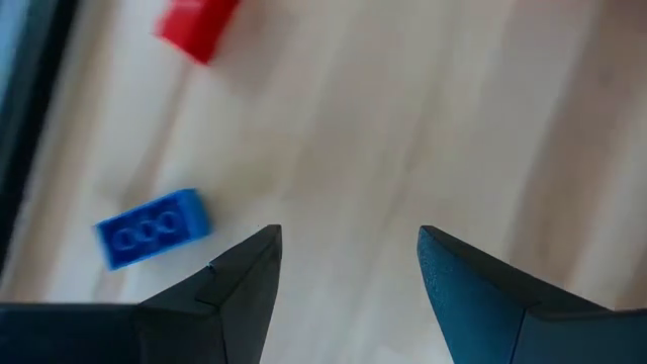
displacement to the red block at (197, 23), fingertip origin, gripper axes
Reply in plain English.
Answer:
To get to the red block at (197, 23): 8.5 centimetres left, 7.9 centimetres up and 11.3 centimetres forward.
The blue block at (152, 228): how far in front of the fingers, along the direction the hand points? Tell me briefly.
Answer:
About 8.7 centimetres, forward only.
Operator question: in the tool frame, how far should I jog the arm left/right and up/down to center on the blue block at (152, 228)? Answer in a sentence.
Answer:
To center the blue block at (152, 228) on the tool axis, the gripper moves 12.0 centimetres left and 4.0 centimetres down.
